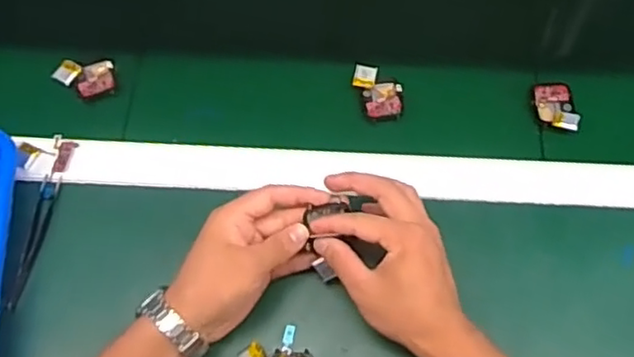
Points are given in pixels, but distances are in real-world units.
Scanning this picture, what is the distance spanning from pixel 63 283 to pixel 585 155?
0.60 metres

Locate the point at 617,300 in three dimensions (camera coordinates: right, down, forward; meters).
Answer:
(0.247, 0.100, 0.497)

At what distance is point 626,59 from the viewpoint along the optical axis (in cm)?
83.7

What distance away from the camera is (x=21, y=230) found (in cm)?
53.5

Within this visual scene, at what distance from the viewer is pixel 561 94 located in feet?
1.86

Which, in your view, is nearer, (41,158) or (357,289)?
(357,289)

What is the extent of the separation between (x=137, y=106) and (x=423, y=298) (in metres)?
0.33

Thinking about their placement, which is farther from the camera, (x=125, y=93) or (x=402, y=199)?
(x=125, y=93)

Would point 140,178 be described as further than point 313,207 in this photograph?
Yes

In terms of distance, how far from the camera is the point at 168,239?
1.867 feet

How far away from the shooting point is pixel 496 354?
0.42 m

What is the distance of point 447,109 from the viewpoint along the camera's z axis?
0.56 metres

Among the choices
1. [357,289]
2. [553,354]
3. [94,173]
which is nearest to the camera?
[357,289]

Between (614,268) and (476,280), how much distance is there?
0.12 m

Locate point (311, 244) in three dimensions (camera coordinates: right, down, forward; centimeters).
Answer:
(-0.3, 5.0, 47.8)

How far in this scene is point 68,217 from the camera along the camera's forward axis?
1.812 ft

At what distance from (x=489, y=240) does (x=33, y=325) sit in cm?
38.0

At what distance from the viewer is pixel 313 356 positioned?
0.49 meters

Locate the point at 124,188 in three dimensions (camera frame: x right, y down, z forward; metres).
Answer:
(-0.168, 0.010, 0.569)

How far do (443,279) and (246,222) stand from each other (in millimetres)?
150

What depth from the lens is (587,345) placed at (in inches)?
19.03

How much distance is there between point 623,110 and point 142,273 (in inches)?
22.87

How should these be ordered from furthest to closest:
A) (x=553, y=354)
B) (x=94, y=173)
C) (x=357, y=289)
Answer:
(x=94, y=173) → (x=553, y=354) → (x=357, y=289)
